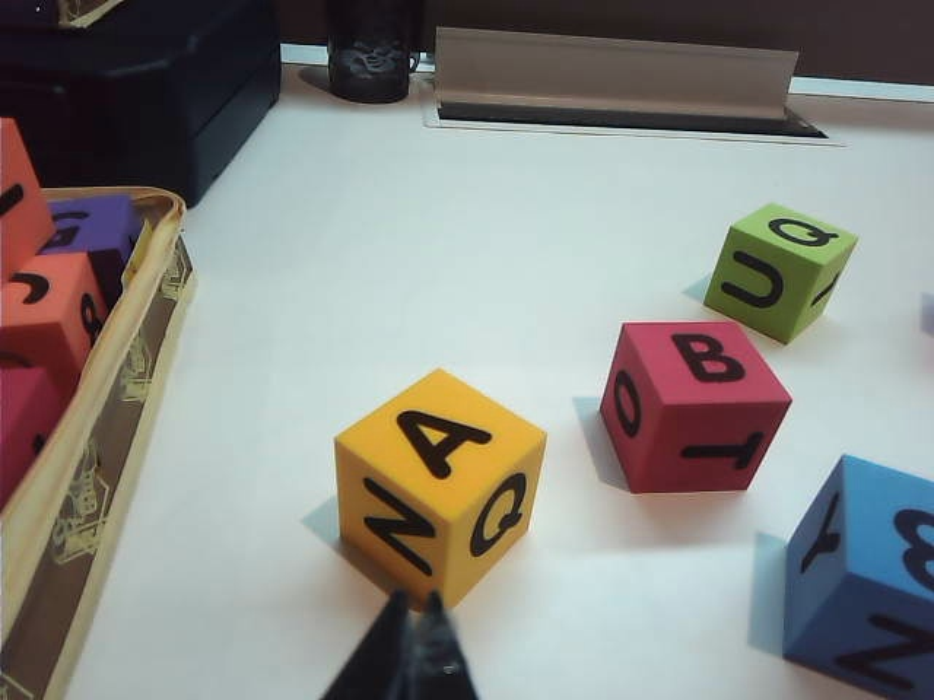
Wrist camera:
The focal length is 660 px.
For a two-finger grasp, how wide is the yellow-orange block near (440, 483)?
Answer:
7.7 centimetres
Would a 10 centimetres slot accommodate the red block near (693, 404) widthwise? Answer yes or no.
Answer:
yes
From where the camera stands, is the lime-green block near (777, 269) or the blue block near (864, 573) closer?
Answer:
the blue block
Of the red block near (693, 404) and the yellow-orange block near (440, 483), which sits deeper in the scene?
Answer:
the red block
